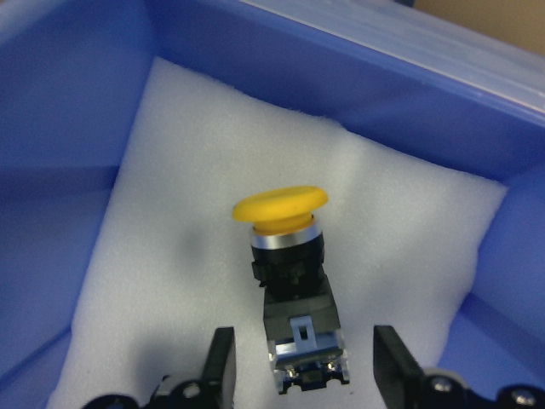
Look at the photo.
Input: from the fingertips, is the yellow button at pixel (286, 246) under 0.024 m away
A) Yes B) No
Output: B
